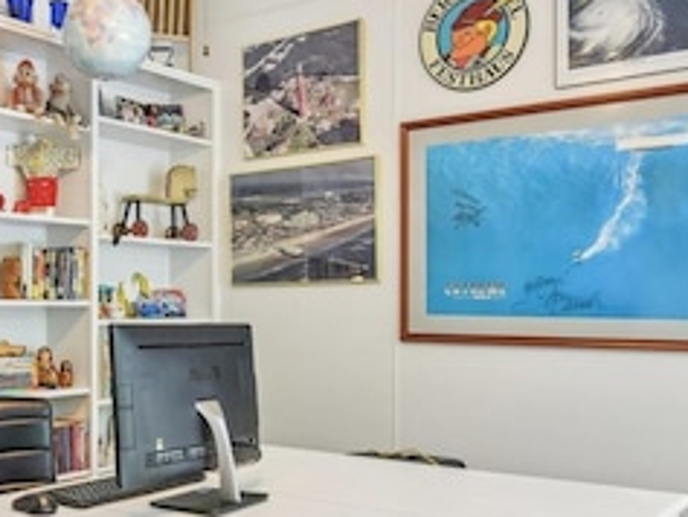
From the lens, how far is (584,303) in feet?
11.2

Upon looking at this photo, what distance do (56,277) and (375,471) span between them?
1711 millimetres

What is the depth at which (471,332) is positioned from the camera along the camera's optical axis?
360cm

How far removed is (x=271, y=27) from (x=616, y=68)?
153 cm

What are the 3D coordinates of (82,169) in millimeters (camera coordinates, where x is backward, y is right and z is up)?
(-3591, -1084, 363)

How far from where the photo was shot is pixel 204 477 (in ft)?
7.44

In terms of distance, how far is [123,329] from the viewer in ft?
5.90

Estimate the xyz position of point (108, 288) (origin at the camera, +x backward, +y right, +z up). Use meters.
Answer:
(-3.83, -1.04, -0.14)

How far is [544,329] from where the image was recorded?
137 inches

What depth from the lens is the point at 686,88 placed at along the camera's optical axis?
10.8ft

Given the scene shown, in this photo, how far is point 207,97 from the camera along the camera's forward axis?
4.24 m

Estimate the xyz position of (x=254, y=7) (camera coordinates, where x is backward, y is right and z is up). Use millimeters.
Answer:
(-4227, -443, 1155)

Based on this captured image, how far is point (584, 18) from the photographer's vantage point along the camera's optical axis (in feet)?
11.4

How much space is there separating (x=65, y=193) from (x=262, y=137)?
97 cm

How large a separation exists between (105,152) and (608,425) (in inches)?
92.8

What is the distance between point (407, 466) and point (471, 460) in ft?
3.62

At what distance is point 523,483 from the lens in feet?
7.61
